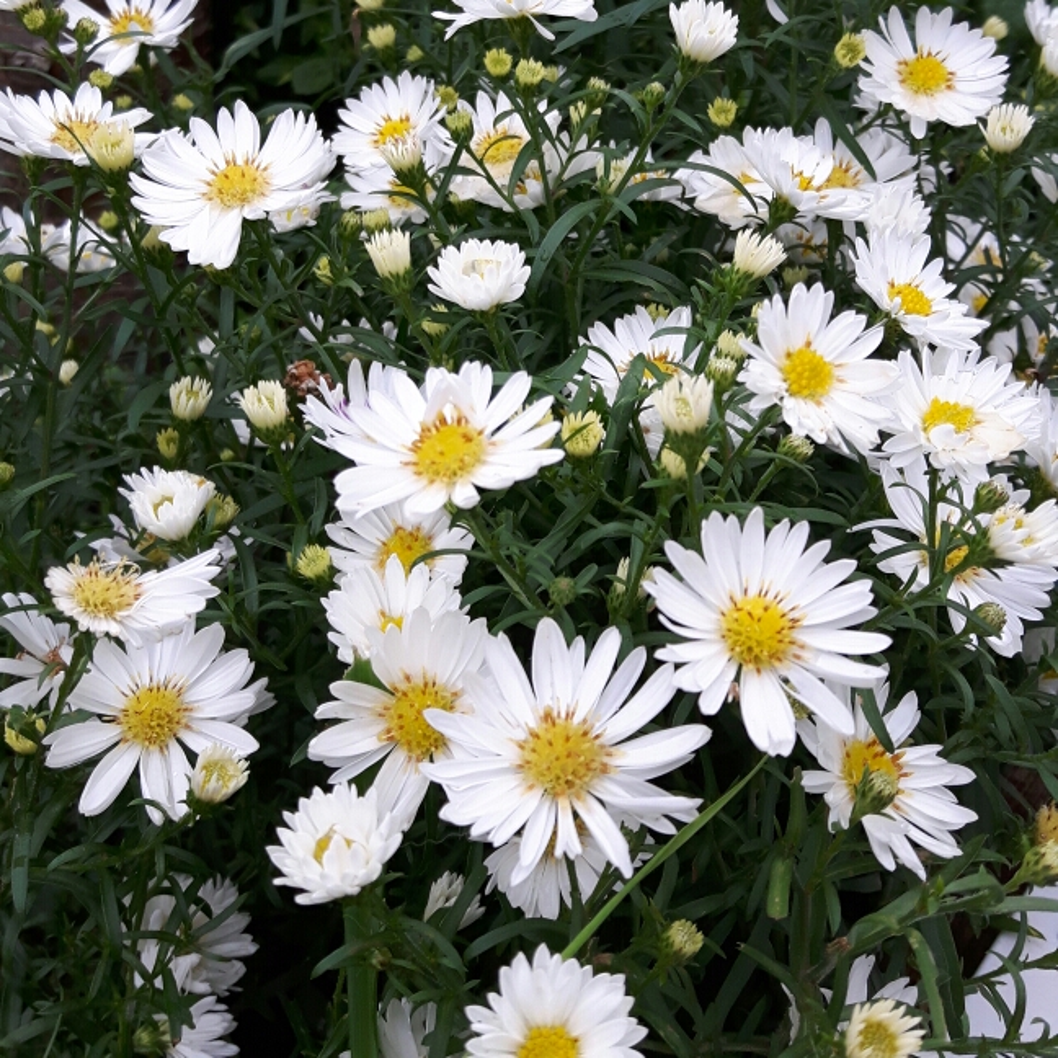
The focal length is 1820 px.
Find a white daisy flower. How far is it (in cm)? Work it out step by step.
Pixel: (564, 748)
Edge pixels: (423, 768), (707, 729)
Span in the image = sqrt((707 - 423)^2 + (768 - 729)^2) = 287 px
Actual span ≈ 3.6 cm
Depth = focal length * actual span / span in the image = 1820 * 3.6 / 287 = 22.8 cm
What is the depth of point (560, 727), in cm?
22.7
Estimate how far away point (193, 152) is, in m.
0.296
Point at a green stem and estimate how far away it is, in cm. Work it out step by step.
Pixel: (658, 861)
Edge pixels: (562, 954), (766, 758)
Span in the image = sqrt((766 - 562)^2 + (954 - 758)^2) = 283 px
Actual span ≈ 3.5 cm
Depth = focal length * actual span / span in the image = 1820 * 3.5 / 283 = 22.5 cm
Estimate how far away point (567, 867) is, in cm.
23.6
